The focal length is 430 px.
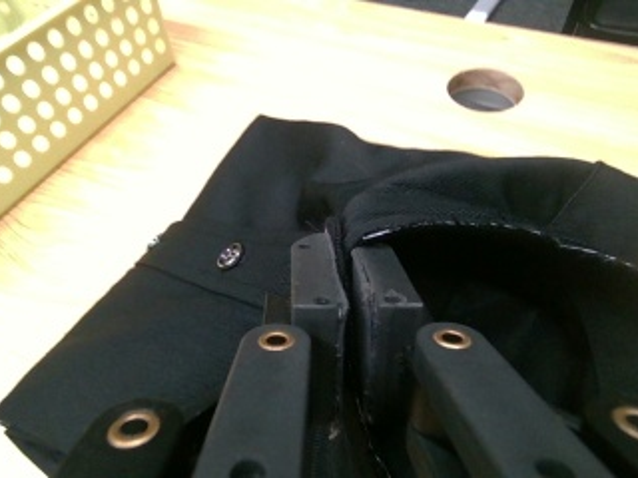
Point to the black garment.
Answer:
(497, 200)

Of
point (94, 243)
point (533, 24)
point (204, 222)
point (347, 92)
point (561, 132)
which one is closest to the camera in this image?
point (204, 222)

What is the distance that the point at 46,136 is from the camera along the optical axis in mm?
268

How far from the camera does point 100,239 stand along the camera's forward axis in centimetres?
24.8

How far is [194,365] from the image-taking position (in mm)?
173

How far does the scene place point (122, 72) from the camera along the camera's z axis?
30.2 centimetres

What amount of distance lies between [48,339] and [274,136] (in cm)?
15.9

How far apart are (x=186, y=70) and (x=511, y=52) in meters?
0.249

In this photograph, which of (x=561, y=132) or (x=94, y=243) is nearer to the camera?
(x=94, y=243)

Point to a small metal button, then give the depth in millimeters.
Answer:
[230,257], 204 millimeters

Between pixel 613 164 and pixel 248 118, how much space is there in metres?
0.228

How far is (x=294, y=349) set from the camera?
67 millimetres

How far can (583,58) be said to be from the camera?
0.315 metres

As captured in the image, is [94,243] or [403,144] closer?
[94,243]

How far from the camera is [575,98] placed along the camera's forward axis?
29.2 centimetres

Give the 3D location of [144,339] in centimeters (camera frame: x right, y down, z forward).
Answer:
(-7.5, 4.3, 18.1)

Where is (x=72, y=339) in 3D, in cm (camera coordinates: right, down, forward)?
(-11.0, 4.5, 18.7)

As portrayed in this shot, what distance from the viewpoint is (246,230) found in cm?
21.4
